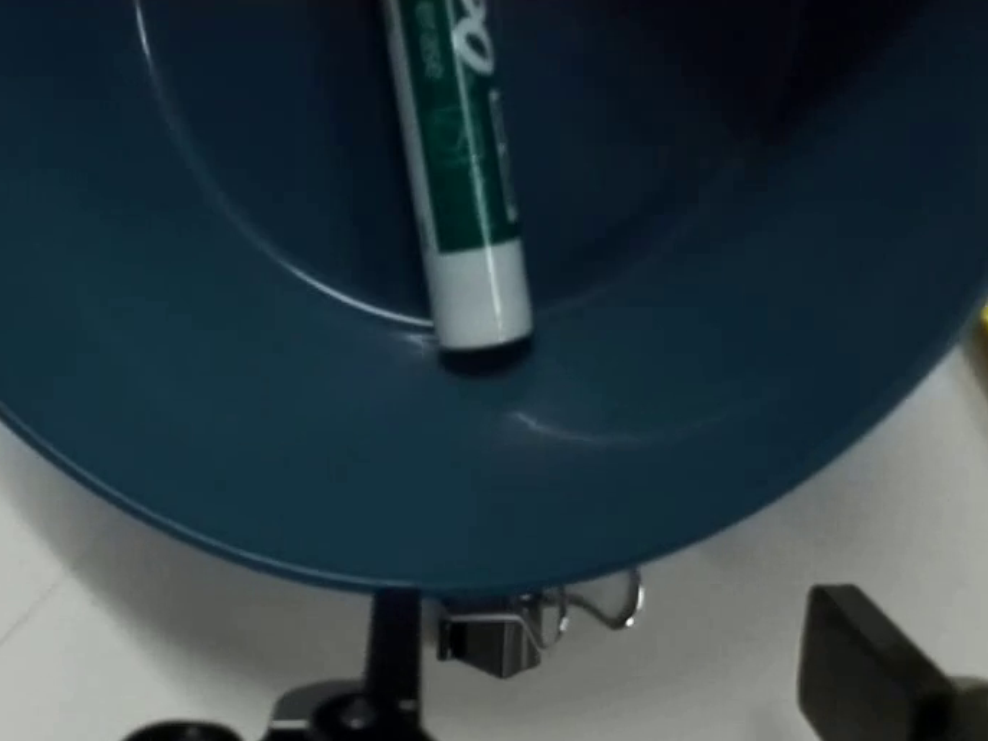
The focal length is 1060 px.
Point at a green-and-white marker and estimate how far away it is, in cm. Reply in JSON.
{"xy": [457, 277], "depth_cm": 18.8}
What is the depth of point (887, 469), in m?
0.195
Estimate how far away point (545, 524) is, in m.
0.163
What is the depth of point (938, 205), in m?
0.145
